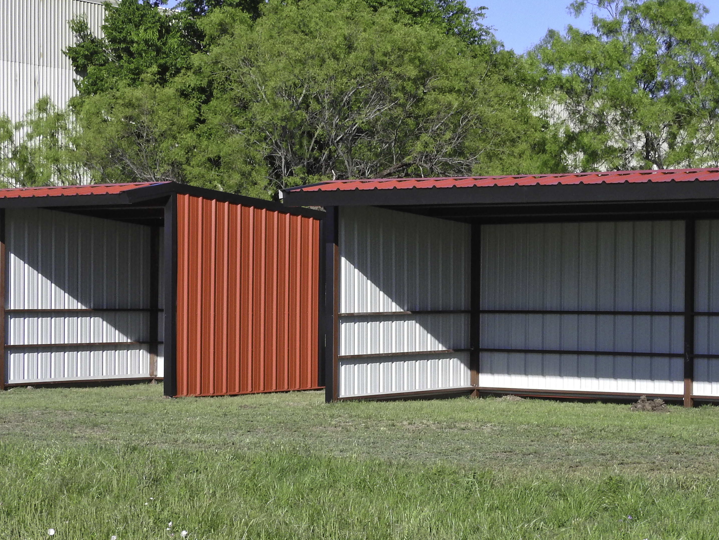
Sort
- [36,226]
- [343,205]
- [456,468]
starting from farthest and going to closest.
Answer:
1. [36,226]
2. [343,205]
3. [456,468]

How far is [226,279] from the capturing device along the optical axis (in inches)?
670

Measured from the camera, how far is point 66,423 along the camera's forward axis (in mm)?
12387

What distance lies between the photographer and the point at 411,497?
7565 millimetres

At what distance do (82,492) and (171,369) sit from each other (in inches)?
339

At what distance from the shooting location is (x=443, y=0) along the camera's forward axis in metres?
40.2

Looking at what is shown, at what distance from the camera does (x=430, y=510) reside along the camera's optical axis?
7003mm

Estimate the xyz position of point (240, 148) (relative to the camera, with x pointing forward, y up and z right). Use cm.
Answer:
(2998, 286, -280)

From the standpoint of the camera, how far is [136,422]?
1250 centimetres

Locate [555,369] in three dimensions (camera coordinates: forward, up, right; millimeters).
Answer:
(17349, -1369, 2708)

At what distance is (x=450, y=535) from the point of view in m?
6.43

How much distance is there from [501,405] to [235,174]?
15861 mm

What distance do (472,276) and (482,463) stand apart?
8.59 metres

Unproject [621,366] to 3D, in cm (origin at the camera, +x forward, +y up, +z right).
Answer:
(1686, -130, 353)

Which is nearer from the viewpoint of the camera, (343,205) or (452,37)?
(343,205)

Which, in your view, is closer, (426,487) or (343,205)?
(426,487)

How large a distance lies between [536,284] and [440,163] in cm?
1432

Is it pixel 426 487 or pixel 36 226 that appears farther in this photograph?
pixel 36 226

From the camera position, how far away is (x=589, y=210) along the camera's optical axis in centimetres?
1627

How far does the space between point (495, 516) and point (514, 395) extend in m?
10.7

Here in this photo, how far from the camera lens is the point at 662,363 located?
16.5 m

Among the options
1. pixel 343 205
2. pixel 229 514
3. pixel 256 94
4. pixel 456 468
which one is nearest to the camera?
pixel 229 514

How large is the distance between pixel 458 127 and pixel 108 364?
14.1m
